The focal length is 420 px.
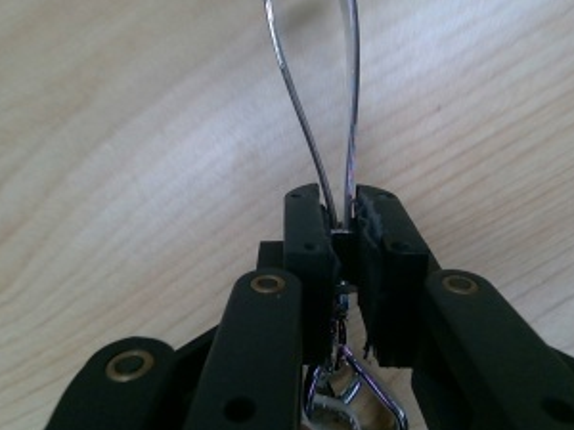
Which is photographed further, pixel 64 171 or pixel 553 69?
pixel 64 171

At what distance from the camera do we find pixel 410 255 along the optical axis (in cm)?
7.7

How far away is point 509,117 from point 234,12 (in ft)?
0.289

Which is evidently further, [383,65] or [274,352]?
[383,65]

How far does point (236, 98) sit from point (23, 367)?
114mm

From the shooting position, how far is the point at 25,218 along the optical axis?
5.48 inches

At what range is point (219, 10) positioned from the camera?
0.422ft

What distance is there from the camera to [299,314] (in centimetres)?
6.7

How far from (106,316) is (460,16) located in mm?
143

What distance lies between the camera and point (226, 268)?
0.427 ft

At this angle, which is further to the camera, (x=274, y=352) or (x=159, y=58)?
(x=159, y=58)

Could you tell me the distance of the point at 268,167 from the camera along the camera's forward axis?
12.8cm

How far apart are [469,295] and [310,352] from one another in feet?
0.109

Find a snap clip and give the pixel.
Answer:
(351,402)

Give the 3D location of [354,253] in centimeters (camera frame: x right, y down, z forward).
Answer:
(1.6, 0.9, 9.9)

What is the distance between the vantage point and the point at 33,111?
13.8cm

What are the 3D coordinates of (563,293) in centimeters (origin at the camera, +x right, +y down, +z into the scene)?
(7.9, 2.3, 11.7)

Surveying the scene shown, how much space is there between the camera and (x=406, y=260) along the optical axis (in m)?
0.077
